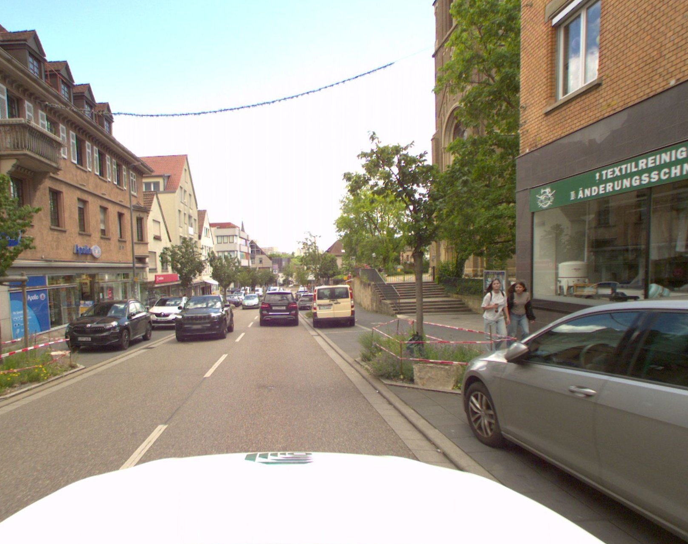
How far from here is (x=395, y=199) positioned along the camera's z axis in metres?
8.39

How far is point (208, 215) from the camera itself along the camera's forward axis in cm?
5775

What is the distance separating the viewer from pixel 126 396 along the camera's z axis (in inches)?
234

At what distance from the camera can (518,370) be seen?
363 centimetres

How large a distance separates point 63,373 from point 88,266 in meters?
12.2

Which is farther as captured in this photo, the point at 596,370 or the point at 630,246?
the point at 630,246

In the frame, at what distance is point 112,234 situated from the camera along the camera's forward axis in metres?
21.5

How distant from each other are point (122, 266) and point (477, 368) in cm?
2280

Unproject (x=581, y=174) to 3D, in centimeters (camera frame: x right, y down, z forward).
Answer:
(467, -191, 951)

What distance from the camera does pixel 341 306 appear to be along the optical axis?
18097mm

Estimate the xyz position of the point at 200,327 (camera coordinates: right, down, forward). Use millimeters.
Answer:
(-5194, 1956, 13940)

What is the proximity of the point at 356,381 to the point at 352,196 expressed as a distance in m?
3.40

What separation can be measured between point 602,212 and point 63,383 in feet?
37.6

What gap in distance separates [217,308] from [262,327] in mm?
4725

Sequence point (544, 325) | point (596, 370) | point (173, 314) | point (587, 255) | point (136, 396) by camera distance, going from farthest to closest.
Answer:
point (173, 314), point (587, 255), point (136, 396), point (544, 325), point (596, 370)

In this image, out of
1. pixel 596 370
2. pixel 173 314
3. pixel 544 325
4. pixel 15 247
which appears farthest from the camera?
pixel 173 314

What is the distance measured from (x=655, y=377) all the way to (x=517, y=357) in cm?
131

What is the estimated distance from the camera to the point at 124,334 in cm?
1172

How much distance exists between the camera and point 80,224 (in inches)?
711

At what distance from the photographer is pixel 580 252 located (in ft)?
37.7

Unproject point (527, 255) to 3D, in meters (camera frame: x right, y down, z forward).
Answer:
(4.46, -0.37, 11.44)

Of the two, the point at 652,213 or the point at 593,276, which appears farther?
the point at 593,276
